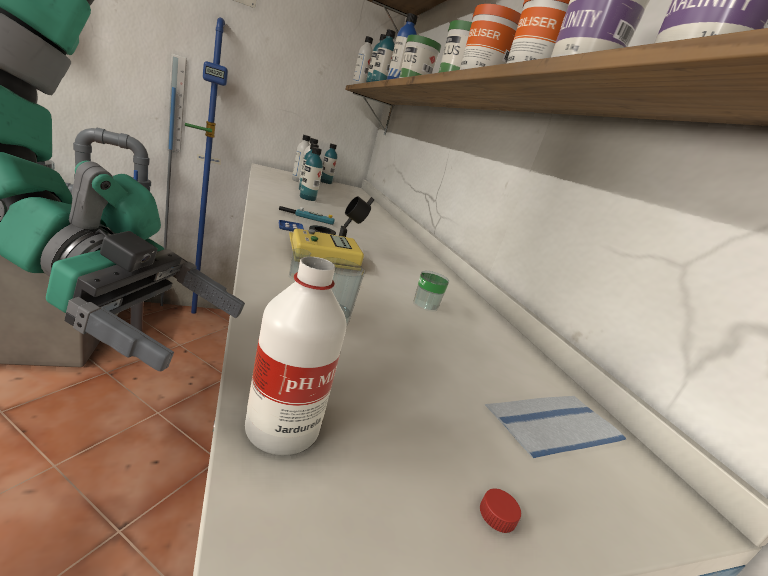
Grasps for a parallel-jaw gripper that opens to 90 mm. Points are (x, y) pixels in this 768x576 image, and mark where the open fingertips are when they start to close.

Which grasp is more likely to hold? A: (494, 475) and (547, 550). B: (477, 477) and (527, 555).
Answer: B

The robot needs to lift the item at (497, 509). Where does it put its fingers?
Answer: [[472, 493], [526, 534]]

